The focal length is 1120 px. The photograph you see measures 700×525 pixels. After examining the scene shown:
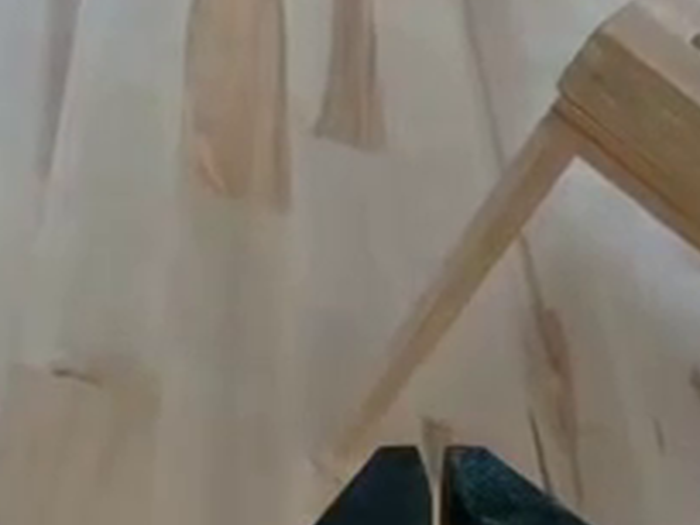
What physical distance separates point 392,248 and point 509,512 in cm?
33.1

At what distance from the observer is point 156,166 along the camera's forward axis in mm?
398

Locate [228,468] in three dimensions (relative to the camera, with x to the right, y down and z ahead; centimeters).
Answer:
(-3.5, 5.9, 31.8)

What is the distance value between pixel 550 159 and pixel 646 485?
0.609ft

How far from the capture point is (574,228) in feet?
1.560

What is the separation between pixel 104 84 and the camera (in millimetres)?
417

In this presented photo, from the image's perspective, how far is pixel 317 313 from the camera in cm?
37.8

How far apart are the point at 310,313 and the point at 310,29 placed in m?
0.171

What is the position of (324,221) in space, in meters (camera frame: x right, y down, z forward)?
(-0.009, -0.015, 0.414)

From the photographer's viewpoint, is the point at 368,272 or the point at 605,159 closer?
the point at 605,159

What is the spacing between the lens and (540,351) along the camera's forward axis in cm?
41.4

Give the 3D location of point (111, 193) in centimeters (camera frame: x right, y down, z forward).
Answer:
(-8.1, -2.3, 37.9)

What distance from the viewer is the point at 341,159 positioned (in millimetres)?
443

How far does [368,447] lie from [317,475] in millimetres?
23

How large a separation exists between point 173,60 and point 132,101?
0.114 ft

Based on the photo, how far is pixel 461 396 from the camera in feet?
1.253

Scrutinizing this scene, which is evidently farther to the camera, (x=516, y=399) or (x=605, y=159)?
(x=516, y=399)

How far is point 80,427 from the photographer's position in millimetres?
309

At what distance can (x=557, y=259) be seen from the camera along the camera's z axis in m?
0.456

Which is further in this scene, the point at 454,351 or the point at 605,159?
the point at 454,351

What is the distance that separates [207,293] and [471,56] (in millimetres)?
229
